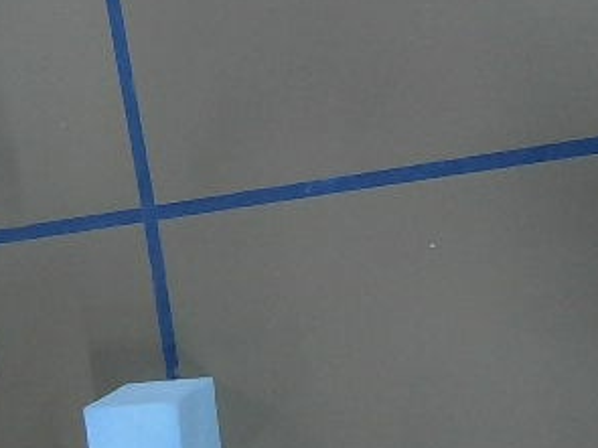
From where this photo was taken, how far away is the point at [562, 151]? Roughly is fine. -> approximately 0.54 metres
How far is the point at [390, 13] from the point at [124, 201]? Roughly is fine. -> approximately 0.21 metres
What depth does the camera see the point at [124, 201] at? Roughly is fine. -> approximately 0.62 metres
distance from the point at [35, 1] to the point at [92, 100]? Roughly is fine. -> approximately 0.08 metres
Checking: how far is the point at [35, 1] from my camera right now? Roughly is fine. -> approximately 0.62 metres
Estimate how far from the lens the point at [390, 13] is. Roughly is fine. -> approximately 0.56 metres
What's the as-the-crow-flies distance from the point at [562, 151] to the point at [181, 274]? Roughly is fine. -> approximately 0.25 metres
